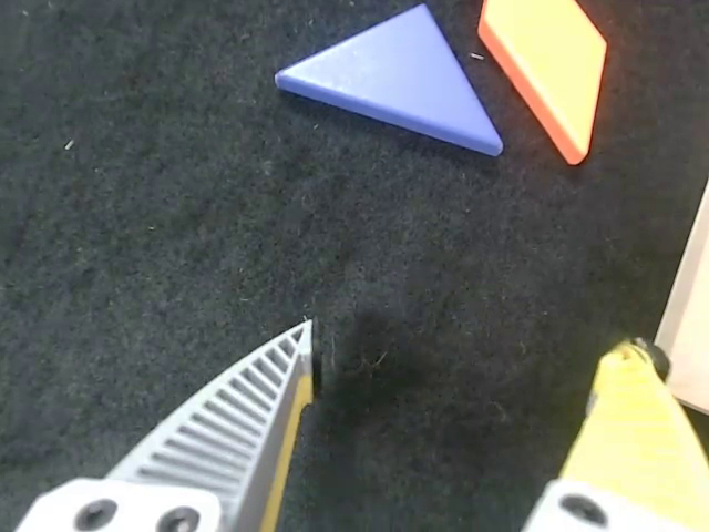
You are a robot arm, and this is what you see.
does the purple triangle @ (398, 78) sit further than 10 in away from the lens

No.

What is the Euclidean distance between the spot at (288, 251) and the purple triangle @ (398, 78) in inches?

Best guess: 2.2 in.

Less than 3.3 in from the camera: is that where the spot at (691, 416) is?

No.

